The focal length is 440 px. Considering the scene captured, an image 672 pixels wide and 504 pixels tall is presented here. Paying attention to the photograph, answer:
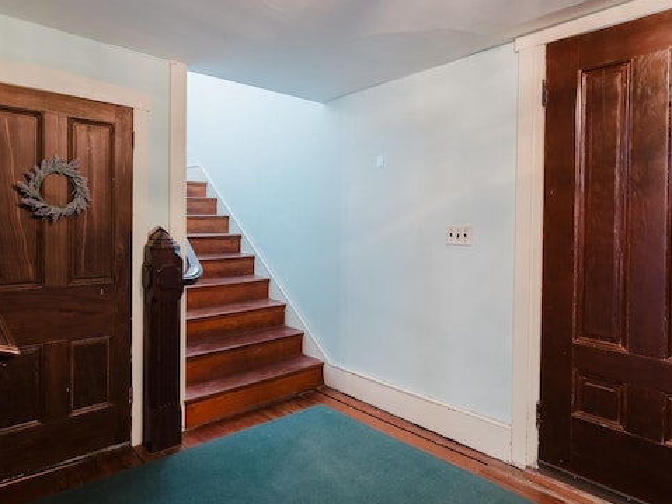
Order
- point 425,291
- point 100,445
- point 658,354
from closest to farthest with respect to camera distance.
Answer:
point 658,354, point 100,445, point 425,291

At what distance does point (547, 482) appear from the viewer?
2257mm

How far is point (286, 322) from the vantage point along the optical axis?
12.5 feet

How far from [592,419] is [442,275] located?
1.04 metres

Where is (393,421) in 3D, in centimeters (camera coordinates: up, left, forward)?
(-111, -37, 291)

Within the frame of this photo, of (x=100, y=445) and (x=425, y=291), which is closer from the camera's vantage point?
(x=100, y=445)

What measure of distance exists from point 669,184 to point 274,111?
2.93m

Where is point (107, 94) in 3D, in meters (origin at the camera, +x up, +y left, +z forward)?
(0.85, 1.23, 2.31)

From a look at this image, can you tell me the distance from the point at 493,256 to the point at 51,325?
7.77ft

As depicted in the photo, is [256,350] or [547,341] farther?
[256,350]

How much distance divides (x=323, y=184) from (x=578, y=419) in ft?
7.47

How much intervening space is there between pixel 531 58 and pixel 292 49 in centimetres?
124

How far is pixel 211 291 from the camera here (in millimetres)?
3546

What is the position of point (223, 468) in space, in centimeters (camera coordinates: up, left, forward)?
(-112, 59, 226)

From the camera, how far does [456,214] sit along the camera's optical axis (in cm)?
266

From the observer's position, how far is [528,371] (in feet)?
7.78

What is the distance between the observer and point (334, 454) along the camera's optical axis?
243 centimetres

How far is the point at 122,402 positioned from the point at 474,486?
6.28 ft

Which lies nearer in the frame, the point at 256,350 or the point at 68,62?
the point at 68,62

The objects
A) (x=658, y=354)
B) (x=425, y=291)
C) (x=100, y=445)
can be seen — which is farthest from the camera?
(x=425, y=291)

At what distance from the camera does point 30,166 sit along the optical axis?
6.79 feet

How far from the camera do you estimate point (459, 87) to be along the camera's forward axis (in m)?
2.63

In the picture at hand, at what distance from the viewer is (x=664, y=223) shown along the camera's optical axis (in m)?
1.97
